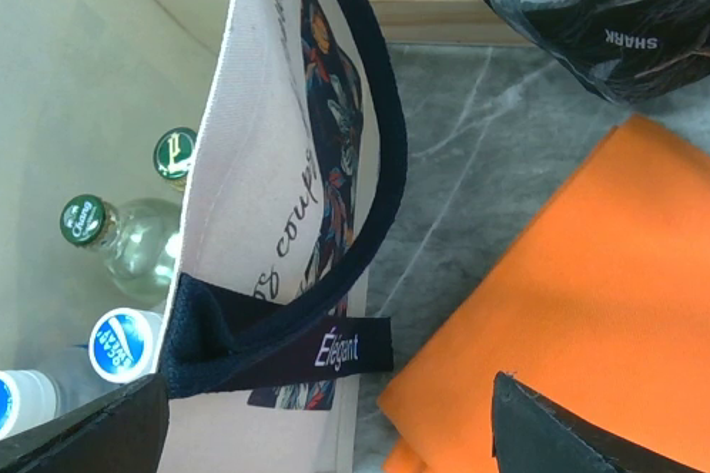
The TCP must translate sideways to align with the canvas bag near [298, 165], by 1.5 cm to the left.
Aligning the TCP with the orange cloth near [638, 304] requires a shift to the right.
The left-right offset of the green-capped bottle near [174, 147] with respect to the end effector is 7.3 cm to the left.
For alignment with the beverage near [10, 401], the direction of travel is left.
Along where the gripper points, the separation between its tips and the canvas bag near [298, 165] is 10.7 cm.
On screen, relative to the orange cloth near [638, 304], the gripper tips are lower.
